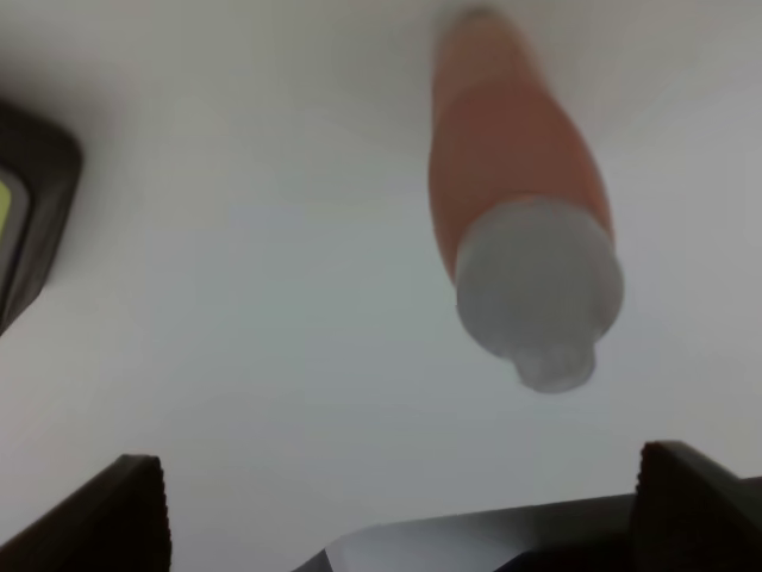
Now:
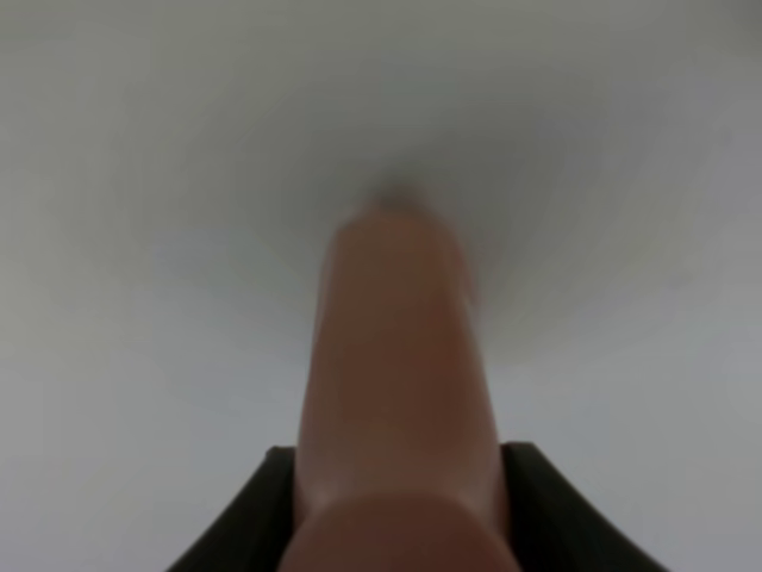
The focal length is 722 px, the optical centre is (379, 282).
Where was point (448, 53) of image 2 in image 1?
out of view
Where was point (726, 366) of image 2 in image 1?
[753, 171]
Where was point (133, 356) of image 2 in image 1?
[296, 155]
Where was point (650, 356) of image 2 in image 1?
[695, 162]
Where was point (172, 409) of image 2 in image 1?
[319, 202]
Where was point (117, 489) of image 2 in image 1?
[268, 272]
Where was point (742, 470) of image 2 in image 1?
[761, 265]
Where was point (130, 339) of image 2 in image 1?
[295, 139]
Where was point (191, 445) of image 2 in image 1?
[330, 234]
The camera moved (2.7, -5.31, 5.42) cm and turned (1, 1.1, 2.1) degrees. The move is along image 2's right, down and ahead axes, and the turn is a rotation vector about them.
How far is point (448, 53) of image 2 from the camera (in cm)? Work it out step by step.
Same point in image 1: out of view, so can't triangulate
Depth ≈ 13.7 cm
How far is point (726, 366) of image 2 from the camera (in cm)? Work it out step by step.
Same point in image 1: (753, 171)
Lens distortion: small
With the camera's turn undone = (753, 171) rotated by (-1, -1.1, -2.1) degrees = (731, 172)
Shift in y = 172 - 366 = -194 px
Pixels from centre = 172 - 282 = -110 px
Depth = (focal length × move down - pixels from centre × move ahead) / shift = (722 × (-5.31) - (-110) × 5.42) / (-194) = (-3833.82 - (-596.2)) / (-194) = -3237.62 / (-194) = 16.7 cm
